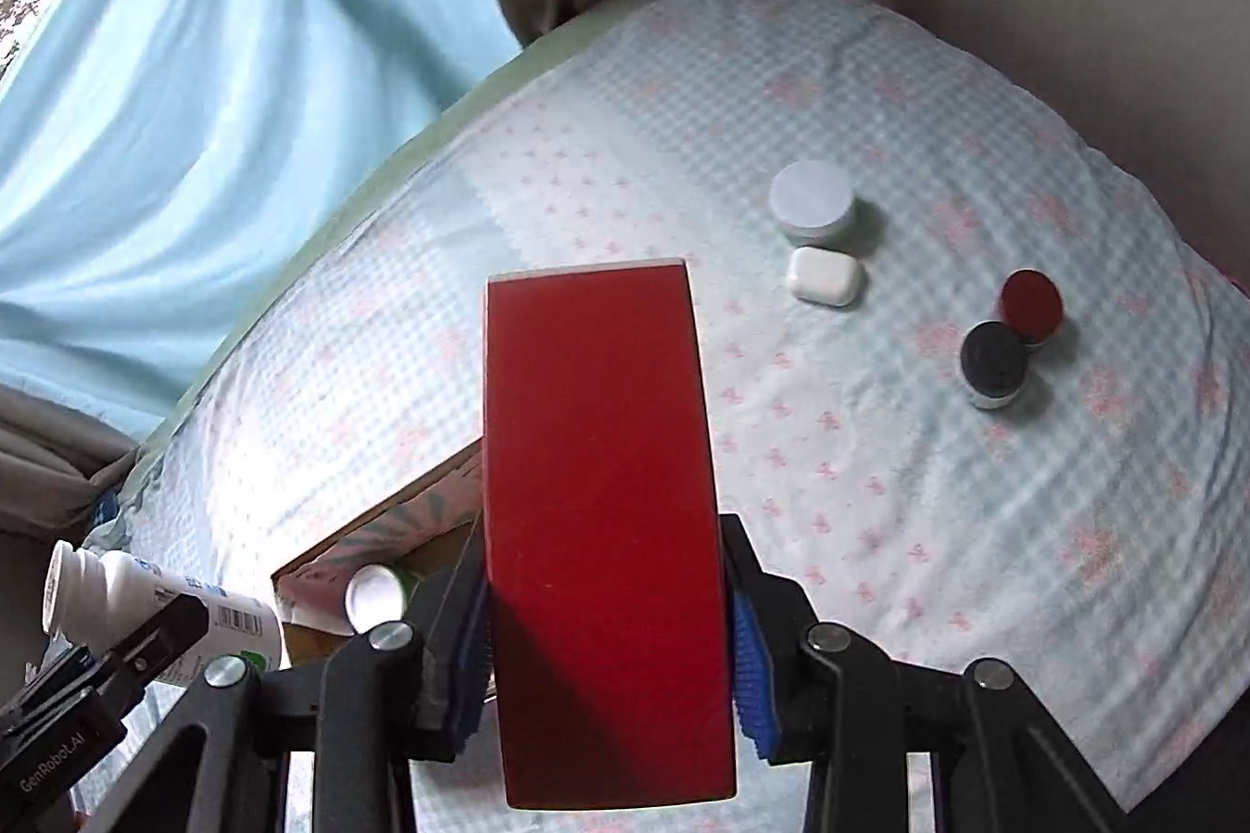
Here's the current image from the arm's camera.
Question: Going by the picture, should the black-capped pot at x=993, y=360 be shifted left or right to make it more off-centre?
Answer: Right.

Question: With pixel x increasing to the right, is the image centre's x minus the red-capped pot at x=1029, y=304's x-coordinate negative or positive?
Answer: Negative.

